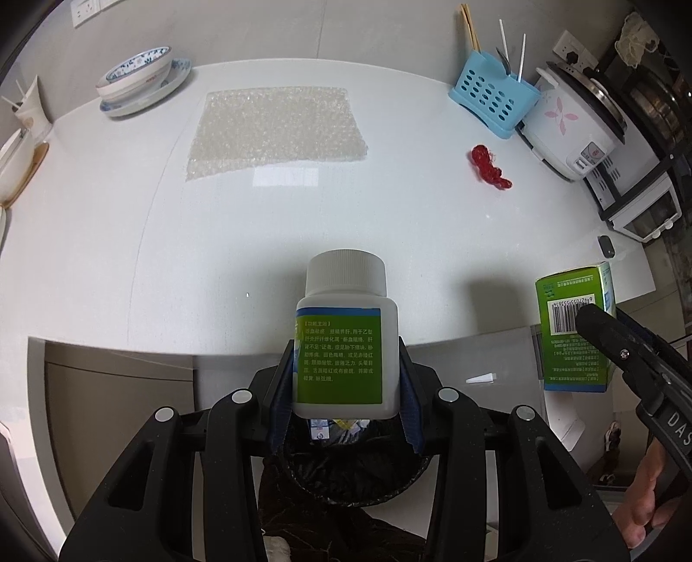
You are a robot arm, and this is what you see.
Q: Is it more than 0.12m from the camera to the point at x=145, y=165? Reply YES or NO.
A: YES.
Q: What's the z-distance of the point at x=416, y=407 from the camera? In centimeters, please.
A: 7.5cm, roughly.
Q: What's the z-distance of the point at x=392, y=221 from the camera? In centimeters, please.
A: About 27.3cm from the camera.
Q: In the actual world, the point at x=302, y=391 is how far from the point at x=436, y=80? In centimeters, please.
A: Estimated: 66.7cm.
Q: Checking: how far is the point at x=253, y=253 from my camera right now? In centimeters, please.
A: The depth is 23.3cm.
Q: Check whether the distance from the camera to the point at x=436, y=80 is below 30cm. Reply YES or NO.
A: NO.
